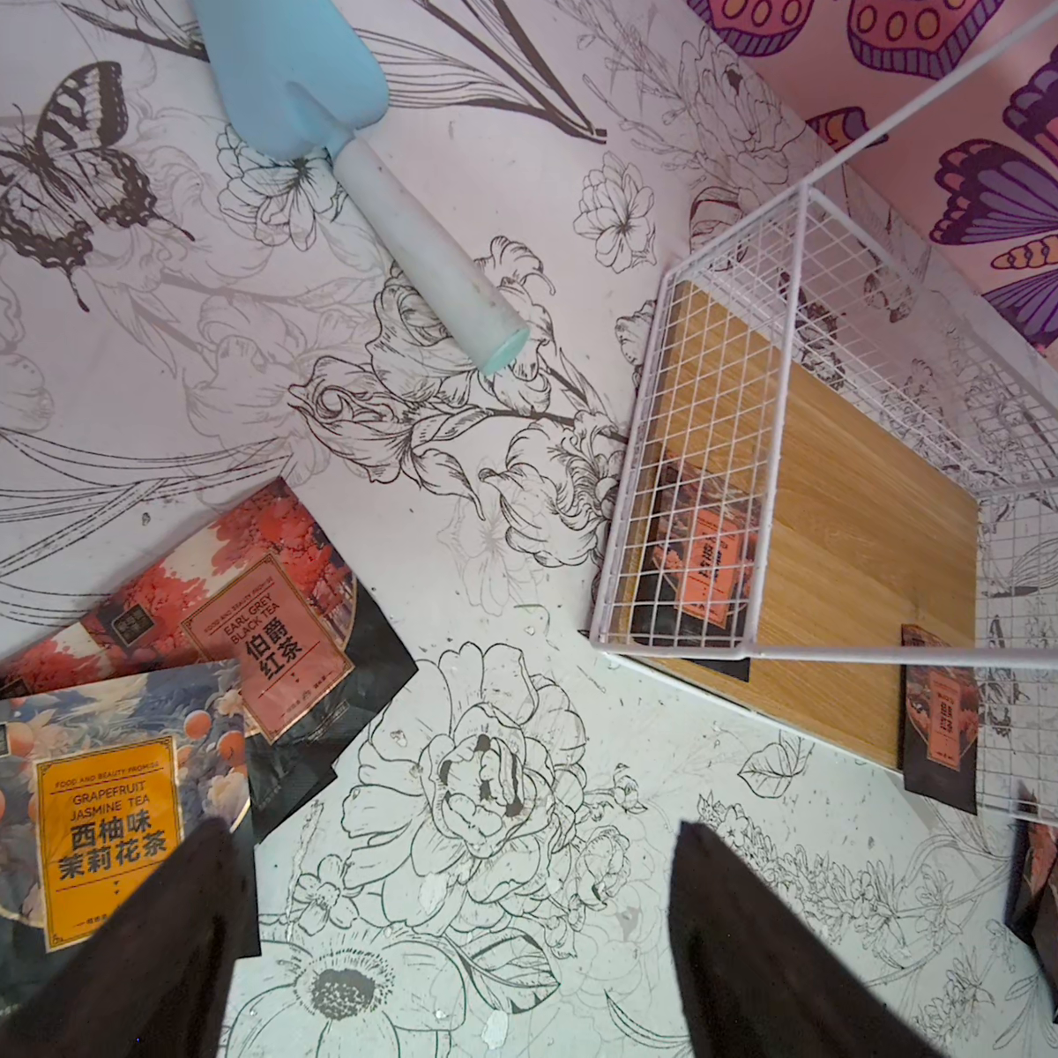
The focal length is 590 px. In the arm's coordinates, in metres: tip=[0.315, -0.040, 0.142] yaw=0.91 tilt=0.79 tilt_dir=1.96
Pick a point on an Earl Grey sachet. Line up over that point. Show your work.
Earl Grey sachet: at (272, 631)
Where the gripper would land: (294, 741)
Offset right in the picture ≈ -0.009 m
Offset up in the picture ≈ 0.036 m
Picture right, in the arm's axes = (cos(yaw), sin(yaw)) = (cos(0.91), sin(0.91)) = (0.614, 0.790)
Picture up, in the arm's axes = (-sin(yaw), cos(yaw)) = (-0.790, 0.614)
Move = offset right × picture right + offset up × picture up = -0.009 × (0.614, 0.790) + 0.036 × (-0.790, 0.614) = (-0.034, 0.015) m
Goal = tip + move = (0.315, -0.040) + (-0.034, 0.015) = (0.281, -0.025) m
Length of the move = √((-0.034)² + 0.015²) = 0.037 m
Already lined up (within 0.02 m)? 0.037 ≥ 0.02, so no
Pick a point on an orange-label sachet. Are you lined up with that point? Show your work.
Orange-label sachet: at (99, 823)
Where the gripper would land: (294, 741)
Offset right in the picture ≈ -0.056 m
Offset up in the picture ≈ -0.017 m
Picture right, in the arm's axes = (cos(yaw), sin(yaw)) = (cos(0.91), sin(0.91)) = (0.614, 0.790)
Picture up, in the arm's axes = (-sin(yaw), cos(yaw)) = (-0.790, 0.614)
Move = offset right × picture right + offset up × picture up = -0.056 × (0.614, 0.790) + (-0.017) × (-0.790, 0.614) = (-0.021, -0.055) m
Goal = tip + move = (0.315, -0.040) + (-0.021, -0.055) = (0.294, -0.095) m
Length of the move = √((-0.021)² + (-0.055)²) = 0.059 m
Lined up (within 0.02 m)? 0.059 ≥ 0.02, so no
